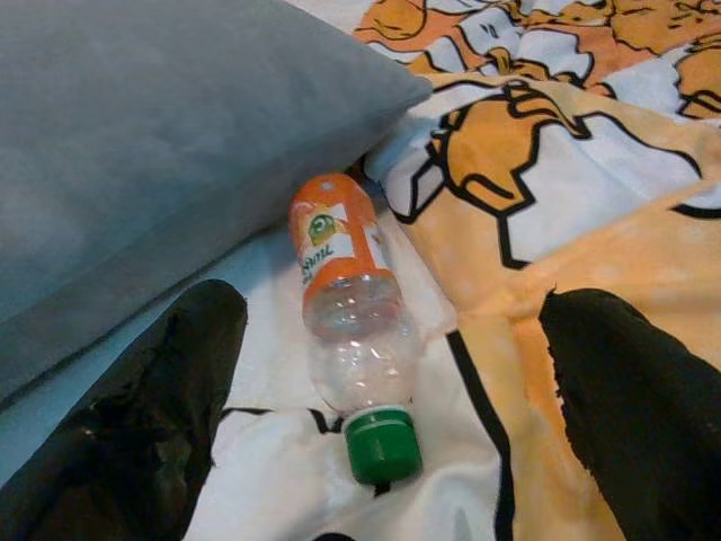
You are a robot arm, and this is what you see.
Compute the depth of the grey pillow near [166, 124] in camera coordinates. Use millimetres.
I'd say 231 mm.
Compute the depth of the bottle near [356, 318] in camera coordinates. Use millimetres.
I'd say 237 mm.
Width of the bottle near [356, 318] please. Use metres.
Something like 0.056 m.
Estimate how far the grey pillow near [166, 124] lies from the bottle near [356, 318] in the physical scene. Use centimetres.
roughly 13.8 cm
